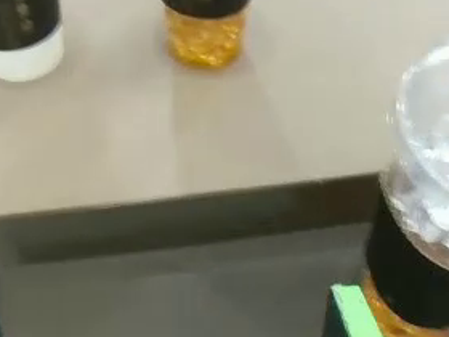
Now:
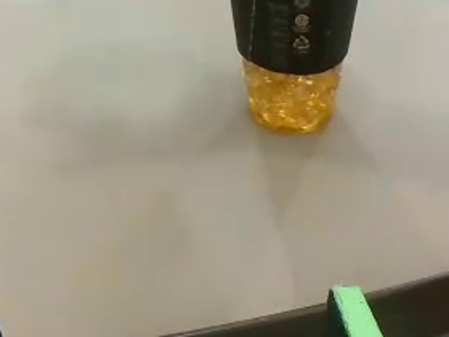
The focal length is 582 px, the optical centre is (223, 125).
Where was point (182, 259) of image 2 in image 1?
[98, 157]
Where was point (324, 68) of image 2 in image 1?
[224, 14]
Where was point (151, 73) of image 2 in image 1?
[96, 10]
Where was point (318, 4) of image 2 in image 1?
out of view
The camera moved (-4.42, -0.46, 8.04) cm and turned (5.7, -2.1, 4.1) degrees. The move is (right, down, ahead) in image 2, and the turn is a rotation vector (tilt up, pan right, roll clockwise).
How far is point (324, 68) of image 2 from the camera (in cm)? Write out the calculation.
Match in image 1: (224, 14)
Lens distortion: small
Corrected for the turn = (224, 14) rotated by (-5.7, 2.1, -4.1) degrees = (239, 72)
Disparity in x = 239 - 324 = -85 px
Pixels from centre = 239 - 223 = 16 px
Depth = (focal length * move right - pixels from centre * move ahead) / disparity = (582 * (-4.42) - 16 * 8.04) / (-85) = (-2572.44 - 128.64) / (-85) = -2701.08 / (-85) = 31.8 cm
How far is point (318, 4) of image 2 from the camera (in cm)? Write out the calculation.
Match in image 1: out of view, so can't triangulate
Depth: about 28.7 cm
